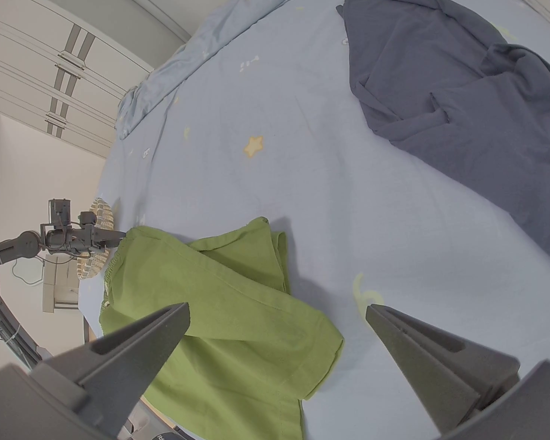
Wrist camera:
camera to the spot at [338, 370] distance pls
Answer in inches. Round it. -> 5 inches
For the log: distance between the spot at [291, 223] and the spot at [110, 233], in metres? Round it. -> 0.45 metres
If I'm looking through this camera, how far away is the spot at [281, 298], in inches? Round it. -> 6 inches
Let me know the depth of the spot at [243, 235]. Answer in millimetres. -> 206 millimetres
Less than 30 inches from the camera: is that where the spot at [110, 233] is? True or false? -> true
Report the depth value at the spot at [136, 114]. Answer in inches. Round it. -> 27 inches
